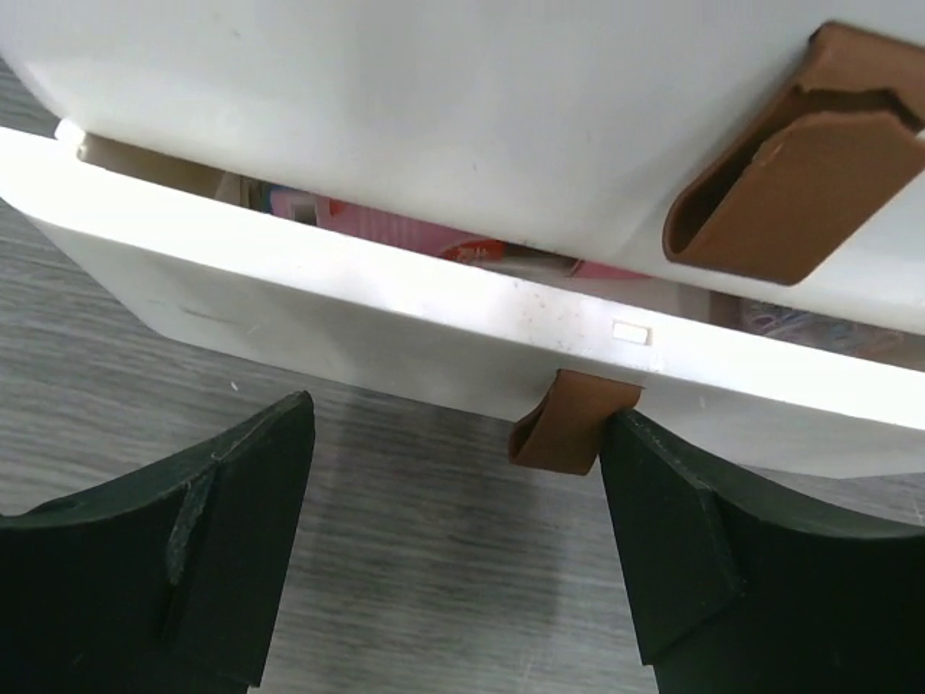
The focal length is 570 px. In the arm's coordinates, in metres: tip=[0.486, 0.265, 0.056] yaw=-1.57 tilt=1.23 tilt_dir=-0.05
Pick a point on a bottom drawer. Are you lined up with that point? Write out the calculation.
Bottom drawer: pixel (220, 275)
Where the gripper would land if lowered vertically: (439, 438)
Error right in the image ~ -0.051 m
Error up in the image ~ 0.015 m
Image right, in the arm's axes = (cos(yaw), sin(yaw)) = (cos(-1.57), sin(-1.57)) = (0.001, -1.000)
Image up, in the arm's axes = (-sin(yaw), cos(yaw)) = (1.000, 0.001)
Move = error right * image right + error up * image up = -0.051 * (0.001, -1.000) + 0.015 * (1.000, 0.001) = (0.015, 0.051) m
Target = tip + move = (0.486, 0.265) + (0.015, 0.051) = (0.501, 0.316) m
Length of the move = sqrt(0.015**2 + 0.051**2) = 0.053 m
Lined up (within 0.02 m)? 0.053 >= 0.02, so no
